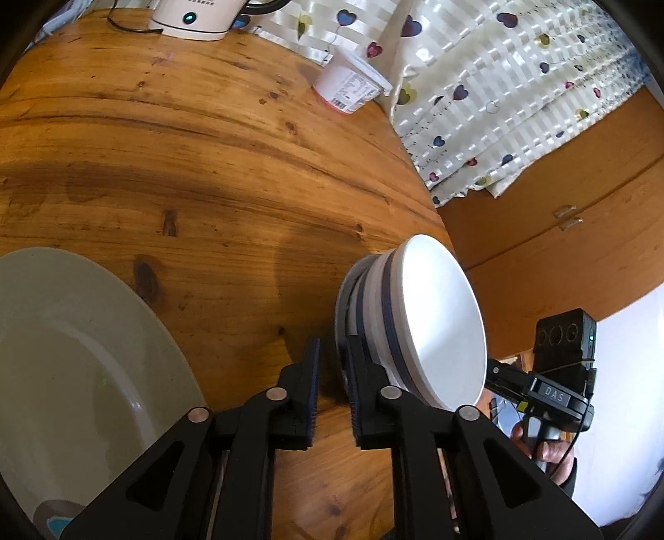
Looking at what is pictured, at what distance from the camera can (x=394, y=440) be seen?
64 mm

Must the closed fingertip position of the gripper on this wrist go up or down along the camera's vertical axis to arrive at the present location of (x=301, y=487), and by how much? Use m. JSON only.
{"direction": "down", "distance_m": 0.093}

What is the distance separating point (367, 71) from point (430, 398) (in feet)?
1.302

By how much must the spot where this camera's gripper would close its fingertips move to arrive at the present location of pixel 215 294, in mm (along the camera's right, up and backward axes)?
(-65, 25, -5)

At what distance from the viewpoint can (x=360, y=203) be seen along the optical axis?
272 mm

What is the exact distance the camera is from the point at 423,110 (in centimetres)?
58.8

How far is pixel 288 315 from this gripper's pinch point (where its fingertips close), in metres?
0.043

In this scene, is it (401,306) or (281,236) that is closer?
(401,306)

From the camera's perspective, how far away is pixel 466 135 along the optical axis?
2.403 ft

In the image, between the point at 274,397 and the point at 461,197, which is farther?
the point at 461,197

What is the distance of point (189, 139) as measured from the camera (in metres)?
0.156

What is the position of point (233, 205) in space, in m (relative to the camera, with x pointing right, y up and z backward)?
(-0.067, 0.051, -0.165)

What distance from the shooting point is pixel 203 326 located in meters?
0.124

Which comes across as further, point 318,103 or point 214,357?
point 318,103

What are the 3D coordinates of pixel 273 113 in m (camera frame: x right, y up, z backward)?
(-0.064, 0.185, -0.238)

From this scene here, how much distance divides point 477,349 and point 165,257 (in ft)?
0.687

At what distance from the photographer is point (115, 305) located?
0.072m

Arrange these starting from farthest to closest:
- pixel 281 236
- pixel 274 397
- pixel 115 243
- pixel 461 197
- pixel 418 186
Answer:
pixel 461 197 → pixel 418 186 → pixel 281 236 → pixel 115 243 → pixel 274 397

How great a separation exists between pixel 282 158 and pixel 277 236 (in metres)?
0.088

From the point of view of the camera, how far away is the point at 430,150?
850 millimetres

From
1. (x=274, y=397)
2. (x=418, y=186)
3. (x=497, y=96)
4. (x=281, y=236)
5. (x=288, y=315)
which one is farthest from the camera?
(x=497, y=96)

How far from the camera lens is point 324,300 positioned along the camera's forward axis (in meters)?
0.186

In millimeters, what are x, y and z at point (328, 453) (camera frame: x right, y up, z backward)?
(-1, -114, -138)

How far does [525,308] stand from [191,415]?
3.506 ft

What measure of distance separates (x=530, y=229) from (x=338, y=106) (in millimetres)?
868

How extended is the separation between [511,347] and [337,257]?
3.202ft

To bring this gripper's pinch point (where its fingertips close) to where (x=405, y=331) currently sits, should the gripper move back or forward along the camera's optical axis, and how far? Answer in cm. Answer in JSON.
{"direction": "back", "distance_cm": 2.5}
